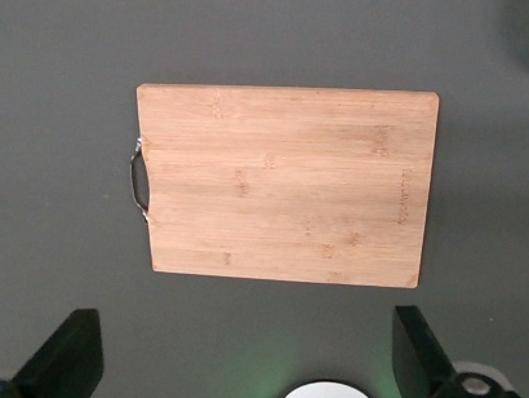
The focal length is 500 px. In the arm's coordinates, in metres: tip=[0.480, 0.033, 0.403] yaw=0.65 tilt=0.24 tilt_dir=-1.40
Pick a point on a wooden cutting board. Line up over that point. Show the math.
Wooden cutting board: pixel (280, 184)
Going straight down, the gripper lands at: (311, 98)
Gap right in the picture ~ -0.035 m
Gap up in the picture ~ -0.101 m
Picture right, in the arm's axes = (cos(yaw), sin(yaw)) = (cos(0.65), sin(0.65)) = (0.796, 0.605)
Picture up, in the arm's axes = (-sin(yaw), cos(yaw)) = (-0.605, 0.796)
Move = gap right * picture right + gap up * picture up = -0.035 * (0.796, 0.605) + (-0.101) * (-0.605, 0.796) = (0.033, -0.102) m
Goal = tip + move = (0.480, 0.033) + (0.033, -0.102) = (0.513, -0.069) m
Distance to move = sqrt(0.033**2 + (-0.102)**2) = 0.107 m
Lined up to begin with (within 0.02 m)? 0.107 >= 0.02, so no
